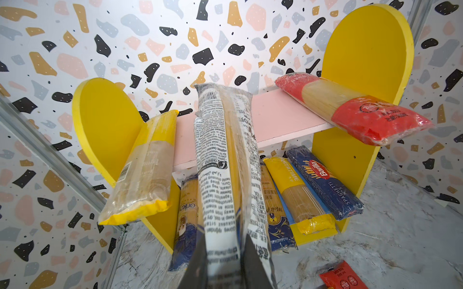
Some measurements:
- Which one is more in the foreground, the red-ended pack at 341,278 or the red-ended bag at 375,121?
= red-ended bag
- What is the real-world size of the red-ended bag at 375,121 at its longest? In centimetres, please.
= 25.8
